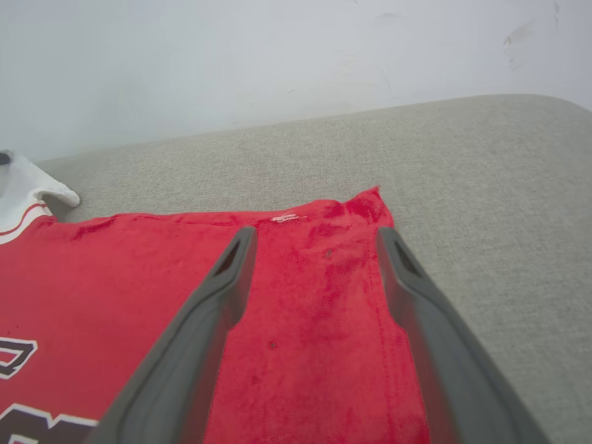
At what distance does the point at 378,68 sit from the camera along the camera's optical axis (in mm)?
475

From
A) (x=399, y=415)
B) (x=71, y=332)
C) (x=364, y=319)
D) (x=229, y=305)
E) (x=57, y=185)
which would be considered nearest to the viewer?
(x=229, y=305)

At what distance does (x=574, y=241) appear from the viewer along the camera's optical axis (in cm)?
17.8

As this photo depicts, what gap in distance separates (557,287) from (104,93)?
2.092ft

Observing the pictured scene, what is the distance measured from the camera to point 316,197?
0.791 ft

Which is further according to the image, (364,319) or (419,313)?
(364,319)

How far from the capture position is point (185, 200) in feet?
0.883

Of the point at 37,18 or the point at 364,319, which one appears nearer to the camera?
the point at 364,319

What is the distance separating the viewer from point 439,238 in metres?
0.194

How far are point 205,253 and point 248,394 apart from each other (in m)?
0.099

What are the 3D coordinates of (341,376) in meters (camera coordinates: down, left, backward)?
(0.075, -0.022, -0.146)

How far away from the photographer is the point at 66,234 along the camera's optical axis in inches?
10.08

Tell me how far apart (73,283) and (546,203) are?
0.341 metres

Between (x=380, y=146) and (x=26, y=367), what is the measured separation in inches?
11.98

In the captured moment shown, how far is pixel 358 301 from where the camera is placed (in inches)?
6.72

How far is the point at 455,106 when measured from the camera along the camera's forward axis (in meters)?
0.337

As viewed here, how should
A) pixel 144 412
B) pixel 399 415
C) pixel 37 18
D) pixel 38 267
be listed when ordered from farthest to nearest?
pixel 37 18 → pixel 38 267 → pixel 399 415 → pixel 144 412

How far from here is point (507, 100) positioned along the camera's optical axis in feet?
1.102

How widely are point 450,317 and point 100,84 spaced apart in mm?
611

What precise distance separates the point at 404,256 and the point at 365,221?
0.116 m

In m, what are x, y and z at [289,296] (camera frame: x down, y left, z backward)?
(0.044, 0.004, -0.180)

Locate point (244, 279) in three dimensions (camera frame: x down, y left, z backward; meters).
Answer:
(0.016, 0.015, -0.089)

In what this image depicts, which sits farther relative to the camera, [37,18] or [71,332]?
[37,18]
